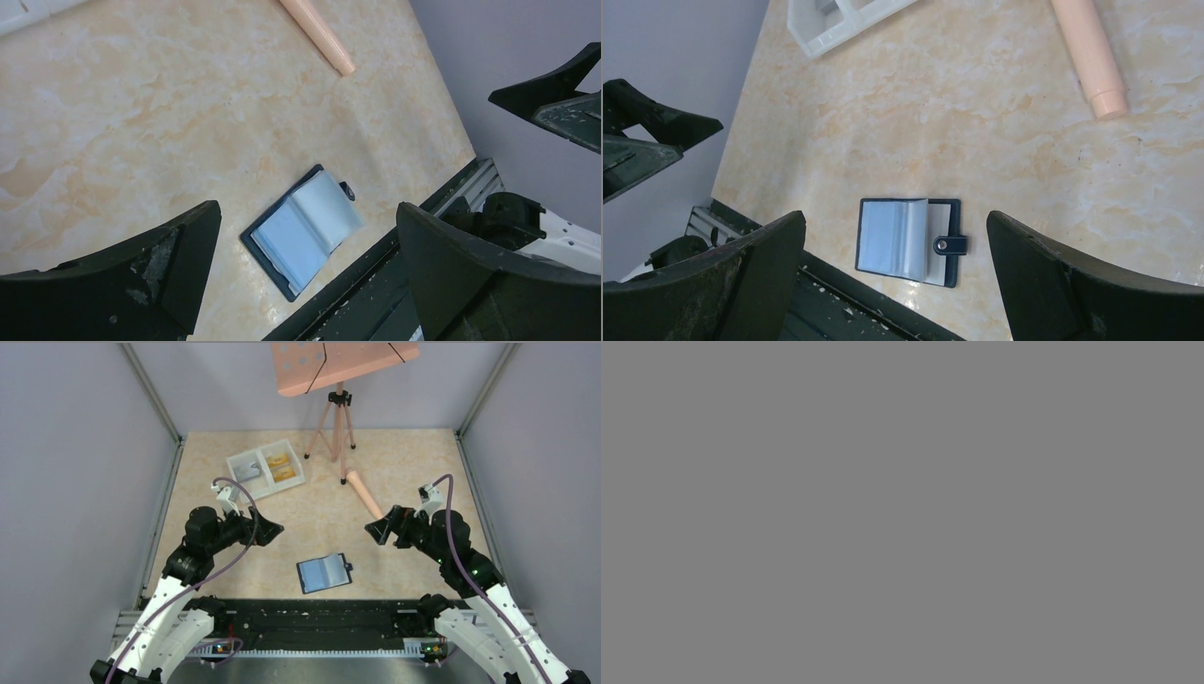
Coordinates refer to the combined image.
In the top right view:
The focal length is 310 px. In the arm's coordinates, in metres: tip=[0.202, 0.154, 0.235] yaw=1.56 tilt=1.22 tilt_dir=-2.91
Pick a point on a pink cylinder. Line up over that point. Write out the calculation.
Pink cylinder: pixel (1092, 56)
Where the gripper would land: (1013, 240)
Offset right in the image ≈ 0.100 m
Offset up in the image ≈ 0.166 m
Image right, in the arm's axes = (cos(yaw), sin(yaw)) = (cos(1.56), sin(1.56)) = (0.011, 1.000)
Image up, in the arm's axes = (-sin(yaw), cos(yaw)) = (-1.000, 0.011)
Move = offset right × image right + offset up × image up = 0.100 × (0.011, 1.000) + 0.166 × (-1.000, 0.011) = (-0.165, 0.102) m
New position = tip + move = (0.202, 0.154) + (-0.165, 0.102) = (0.037, 0.256) m
Distance to move = √((-0.165)² + 0.102²) = 0.194 m
Already lined up (within 0.02 m)? 0.194 ≥ 0.02, so no
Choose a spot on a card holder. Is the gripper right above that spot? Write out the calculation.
Card holder: pixel (907, 241)
Where the gripper would land: (1013, 240)
Offset right in the image ≈ -0.129 m
Offset up in the image ≈ 0.002 m
Image right, in the arm's axes = (cos(yaw), sin(yaw)) = (cos(1.56), sin(1.56)) = (0.011, 1.000)
Image up, in the arm's axes = (-sin(yaw), cos(yaw)) = (-1.000, 0.011)
Move = offset right × image right + offset up × image up = -0.129 × (0.011, 1.000) + 0.002 × (-1.000, 0.011) = (-0.003, -0.129) m
New position = tip + move = (0.202, 0.154) + (-0.003, -0.129) = (0.199, 0.025) m
Distance to move = √((-0.003)² + (-0.129)²) = 0.129 m
Lined up (within 0.02 m)? 0.129 ≥ 0.02, so no
